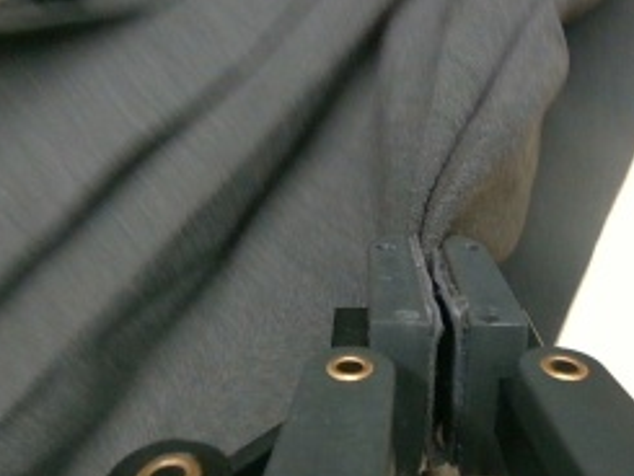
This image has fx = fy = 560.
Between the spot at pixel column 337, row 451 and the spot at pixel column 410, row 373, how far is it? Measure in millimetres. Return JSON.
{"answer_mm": 24}
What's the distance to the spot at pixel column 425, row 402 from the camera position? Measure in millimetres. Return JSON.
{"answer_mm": 78}
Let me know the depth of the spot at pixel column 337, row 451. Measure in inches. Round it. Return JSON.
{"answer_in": 2}
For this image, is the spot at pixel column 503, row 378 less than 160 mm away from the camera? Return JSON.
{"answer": true}
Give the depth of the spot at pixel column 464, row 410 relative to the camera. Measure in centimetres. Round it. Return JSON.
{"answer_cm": 8}
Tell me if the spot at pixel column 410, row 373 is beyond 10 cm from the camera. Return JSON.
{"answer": false}
